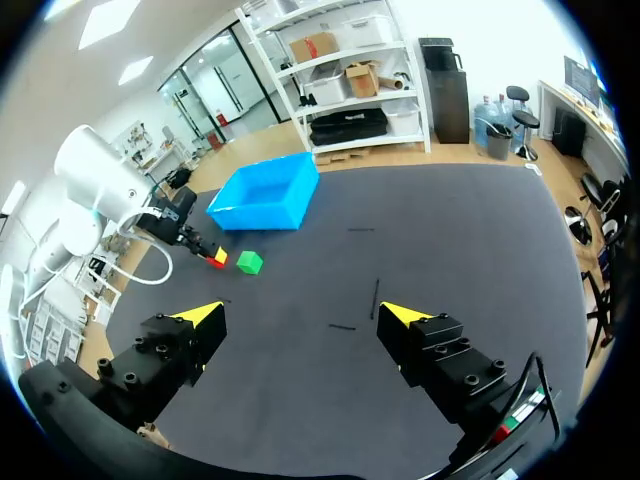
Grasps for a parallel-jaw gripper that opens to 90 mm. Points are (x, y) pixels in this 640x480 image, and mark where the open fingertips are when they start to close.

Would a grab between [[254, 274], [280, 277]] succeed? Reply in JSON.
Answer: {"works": false, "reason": "finger_hits_object"}

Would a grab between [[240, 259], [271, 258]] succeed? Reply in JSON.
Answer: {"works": true}

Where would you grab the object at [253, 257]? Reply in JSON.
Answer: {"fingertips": [[249, 280], [258, 251]]}

